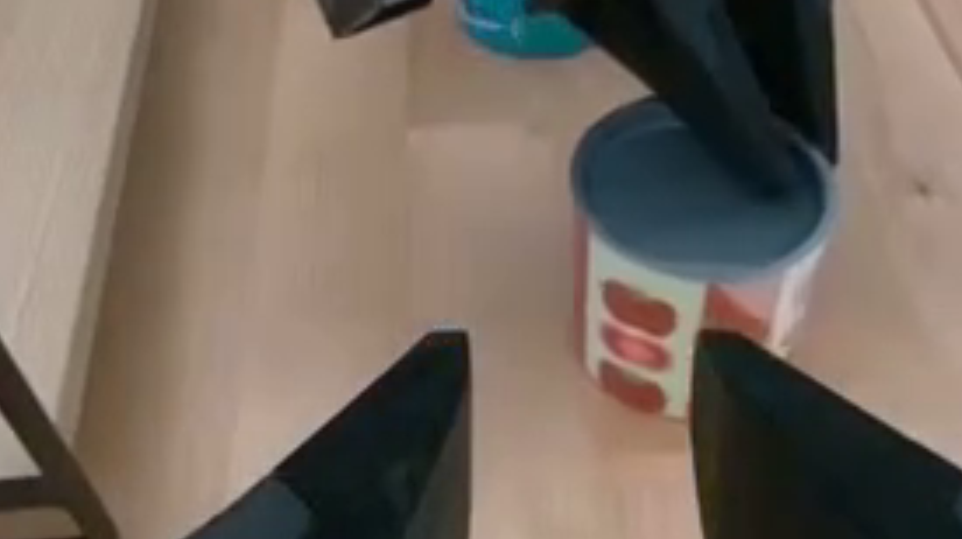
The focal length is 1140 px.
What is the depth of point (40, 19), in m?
0.37
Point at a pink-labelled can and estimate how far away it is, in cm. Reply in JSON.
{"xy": [697, 250], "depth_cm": 25.9}
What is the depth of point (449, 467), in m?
0.08
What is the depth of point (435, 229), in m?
0.35
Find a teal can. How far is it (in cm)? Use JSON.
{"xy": [498, 22], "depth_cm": 40.1}
